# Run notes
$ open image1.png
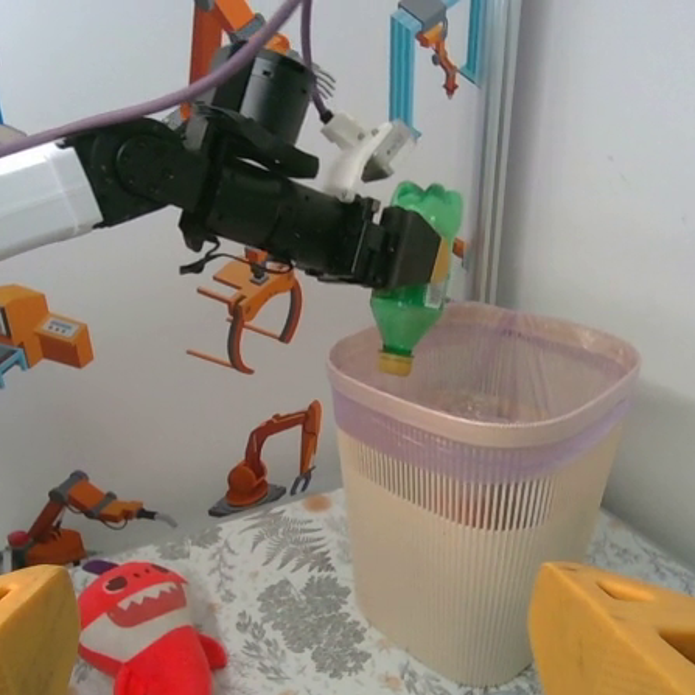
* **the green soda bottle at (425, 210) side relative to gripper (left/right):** right
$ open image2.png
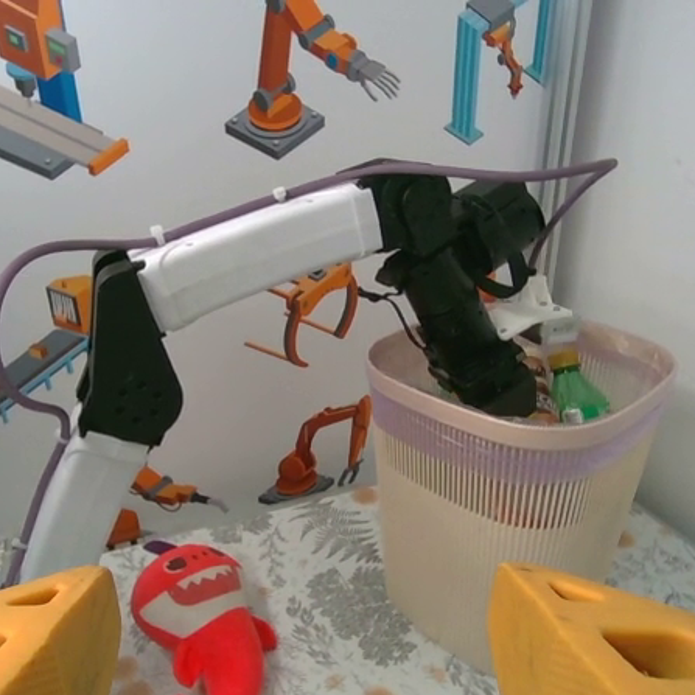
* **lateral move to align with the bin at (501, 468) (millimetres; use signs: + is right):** 161
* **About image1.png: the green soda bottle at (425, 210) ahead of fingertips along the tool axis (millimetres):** 434
